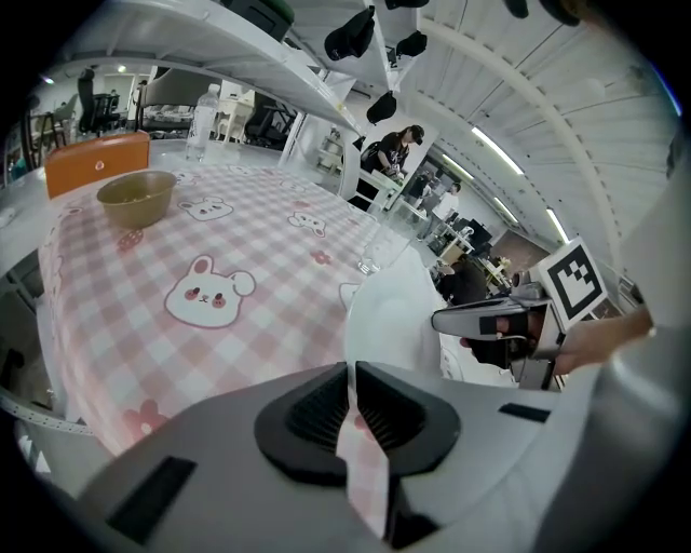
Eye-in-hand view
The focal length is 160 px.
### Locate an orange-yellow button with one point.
I can't answer that: there isn't an orange-yellow button in the photo.

